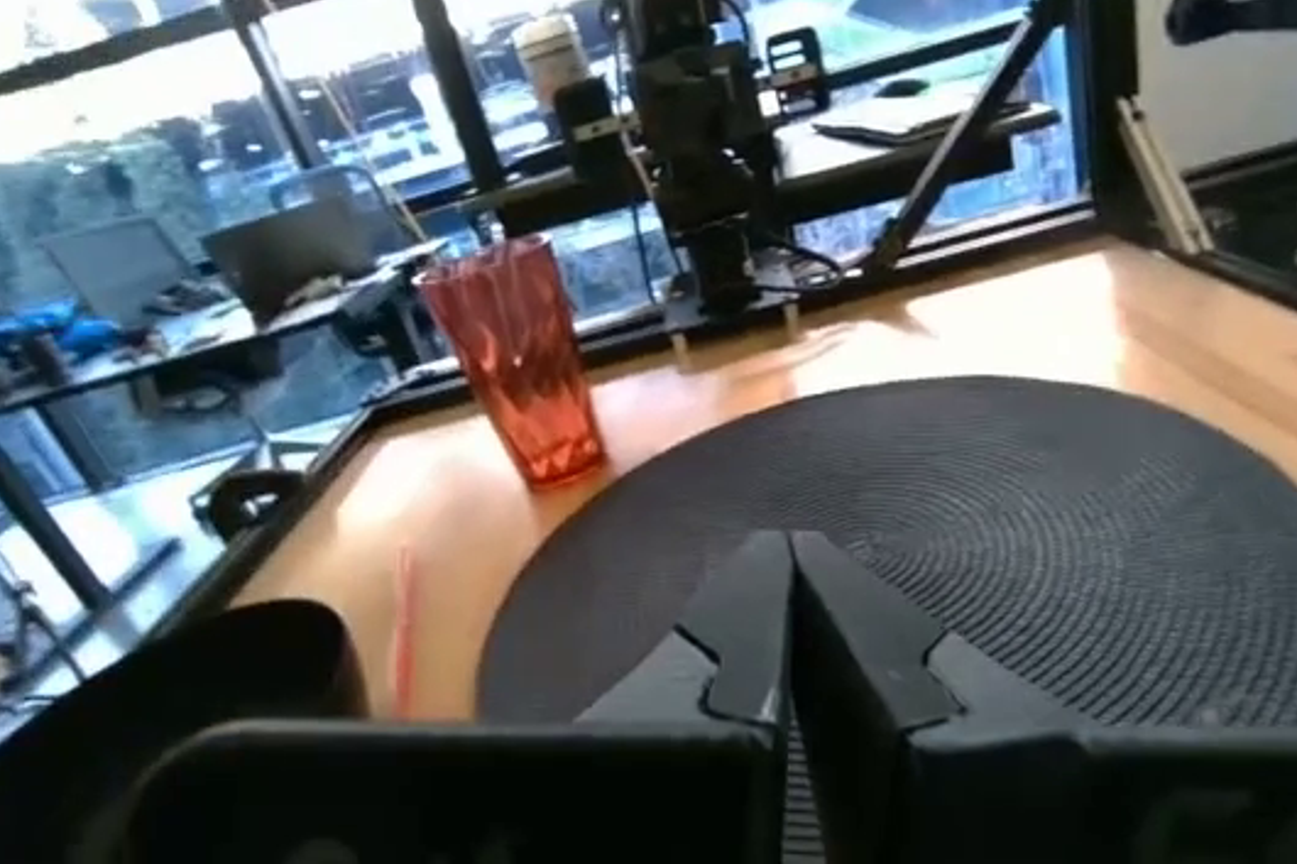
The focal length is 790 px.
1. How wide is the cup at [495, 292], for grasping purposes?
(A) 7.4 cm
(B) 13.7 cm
A
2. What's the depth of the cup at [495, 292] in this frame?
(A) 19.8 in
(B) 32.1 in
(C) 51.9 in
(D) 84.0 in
A
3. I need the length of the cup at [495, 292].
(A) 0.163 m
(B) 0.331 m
A
